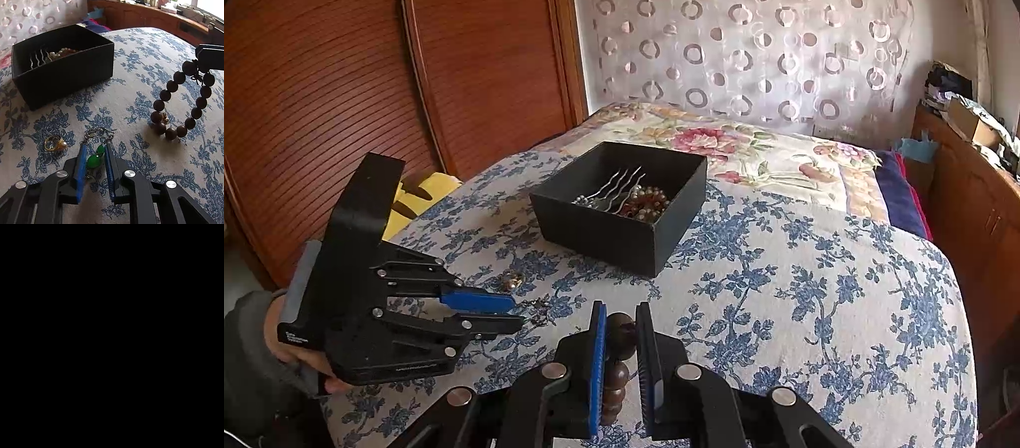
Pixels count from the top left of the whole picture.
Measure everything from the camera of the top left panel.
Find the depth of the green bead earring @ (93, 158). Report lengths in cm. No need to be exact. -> 12
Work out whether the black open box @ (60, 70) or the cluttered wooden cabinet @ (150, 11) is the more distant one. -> cluttered wooden cabinet
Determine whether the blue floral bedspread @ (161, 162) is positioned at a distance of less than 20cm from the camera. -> Yes.
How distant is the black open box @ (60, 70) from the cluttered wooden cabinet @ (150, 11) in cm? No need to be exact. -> 146
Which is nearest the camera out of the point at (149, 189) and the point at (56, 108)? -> point at (149, 189)
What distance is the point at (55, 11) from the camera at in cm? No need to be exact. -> 144
